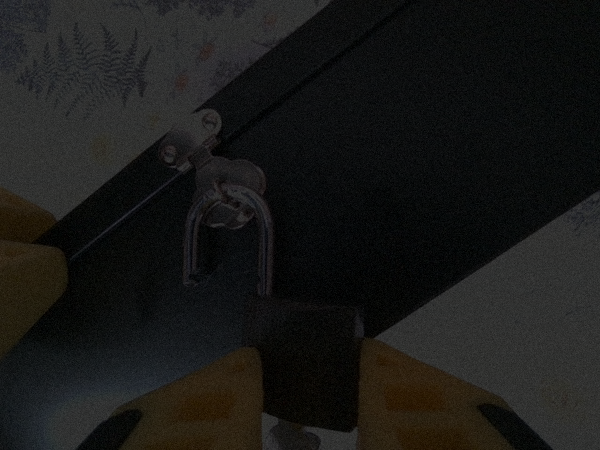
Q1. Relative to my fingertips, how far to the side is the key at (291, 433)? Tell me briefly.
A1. Approximately 0.4 centimetres left.

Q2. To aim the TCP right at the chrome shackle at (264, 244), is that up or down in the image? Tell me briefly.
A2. Direction: up.

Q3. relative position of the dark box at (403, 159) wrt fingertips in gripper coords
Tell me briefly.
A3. 2.8 centimetres right, 4.5 centimetres up and 3.2 centimetres forward, relative to the hand.

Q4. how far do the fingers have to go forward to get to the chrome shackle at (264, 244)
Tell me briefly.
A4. About 1.9 centimetres, forward only.

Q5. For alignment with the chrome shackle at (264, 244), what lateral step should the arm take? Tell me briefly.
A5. Best guess: 1.1 centimetres left.

